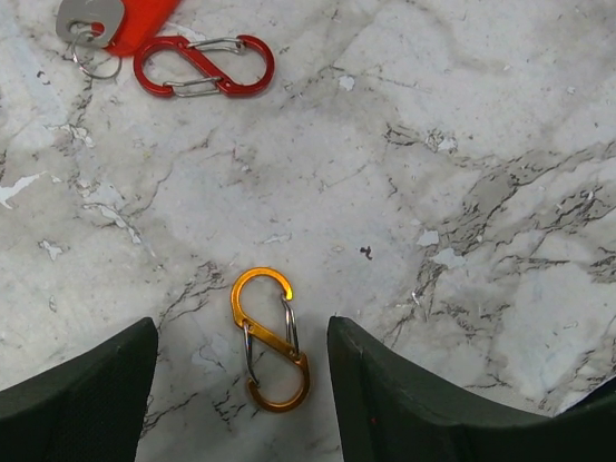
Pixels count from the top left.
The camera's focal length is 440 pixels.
Operator: In the left-right direction, how far is the red tag located at (144, 19) from the fingers?
Robot: 4 cm to the left.
Operator: How far apart are the fingertips and the red clip located at (205, 67)?
Robot: Around 9 cm.
Operator: What is the projected distance from the fingertips to the red tag located at (144, 19) along the approach direction?
Robot: Around 9 cm.
Operator: Determine the left-right offset of the orange clip located at (271, 340) from the fingertips.
Robot: 1 cm to the right.
